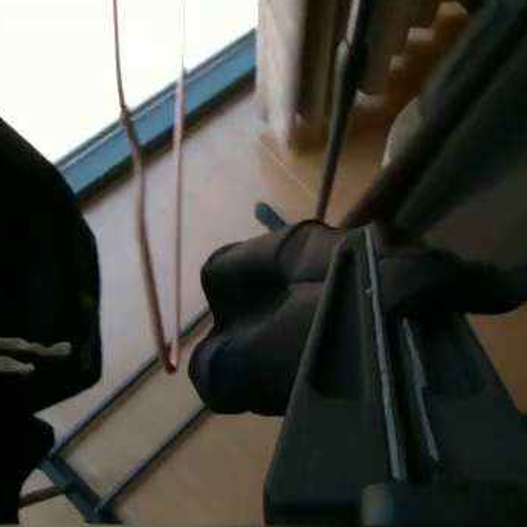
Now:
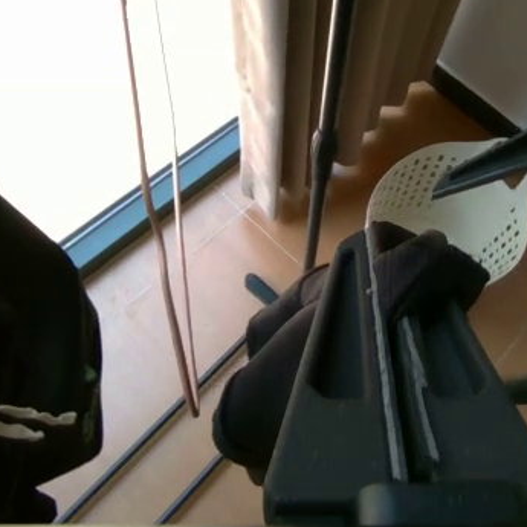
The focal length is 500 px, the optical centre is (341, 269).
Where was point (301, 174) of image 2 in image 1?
[321, 100]
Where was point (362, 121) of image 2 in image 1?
[391, 42]
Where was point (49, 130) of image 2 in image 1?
[49, 35]
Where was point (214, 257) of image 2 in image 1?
[224, 183]
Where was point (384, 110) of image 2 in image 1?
[412, 33]
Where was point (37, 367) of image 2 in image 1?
[27, 294]
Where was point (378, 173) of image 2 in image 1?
[401, 104]
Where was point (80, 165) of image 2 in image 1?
[83, 76]
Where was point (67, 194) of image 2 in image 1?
[70, 108]
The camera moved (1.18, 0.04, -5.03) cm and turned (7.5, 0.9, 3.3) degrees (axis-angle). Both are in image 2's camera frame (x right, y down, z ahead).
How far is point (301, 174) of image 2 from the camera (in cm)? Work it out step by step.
In image 1: (321, 100)
Lens distortion: small
With the camera's turn undone = (321, 100) rotated by (-7.5, -0.9, -3.3) degrees = (306, 172)
Shift in x = 306 - 301 = 5 px, too small to triangulate
Depth ≈ 129.9 cm
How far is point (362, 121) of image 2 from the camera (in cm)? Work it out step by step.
In image 1: (391, 42)
Lens distortion: small
With the camera's turn undone = (391, 42) rotated by (-7.5, -0.9, -3.3) degrees = (370, 115)
Shift in x = 370 - 362 = 8 px, too small to triangulate
Depth ≈ 130.6 cm
